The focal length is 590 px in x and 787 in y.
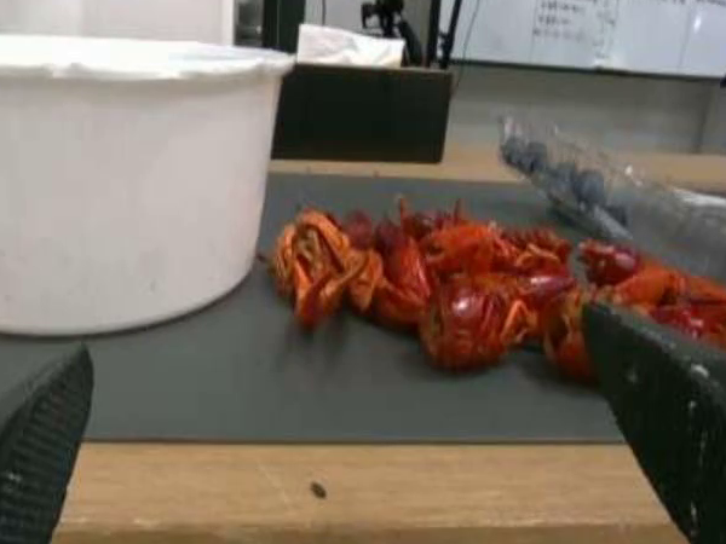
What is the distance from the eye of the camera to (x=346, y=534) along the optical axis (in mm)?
184

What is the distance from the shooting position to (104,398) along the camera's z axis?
0.217 metres

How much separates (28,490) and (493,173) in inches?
24.17

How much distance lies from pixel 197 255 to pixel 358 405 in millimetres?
95

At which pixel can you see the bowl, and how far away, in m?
(53, 191), 0.222 m

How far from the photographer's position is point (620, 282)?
31.9cm

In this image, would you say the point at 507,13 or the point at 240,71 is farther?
the point at 507,13

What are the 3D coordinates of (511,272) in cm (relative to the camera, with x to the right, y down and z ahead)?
(6.8, 0.1, 29.1)

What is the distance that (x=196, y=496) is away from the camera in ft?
0.603

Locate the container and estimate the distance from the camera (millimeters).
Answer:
[649,201], 416 millimeters

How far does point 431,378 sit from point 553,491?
0.063 metres

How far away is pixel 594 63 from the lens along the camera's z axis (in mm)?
2716

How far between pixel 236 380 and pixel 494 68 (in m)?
2.594

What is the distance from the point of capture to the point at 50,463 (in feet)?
0.305

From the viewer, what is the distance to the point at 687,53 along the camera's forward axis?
2.801 m

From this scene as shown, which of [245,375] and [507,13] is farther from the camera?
[507,13]

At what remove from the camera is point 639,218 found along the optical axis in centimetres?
41.9

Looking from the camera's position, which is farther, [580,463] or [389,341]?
[389,341]

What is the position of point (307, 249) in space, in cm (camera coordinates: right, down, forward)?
(-3.0, -0.8, 30.8)
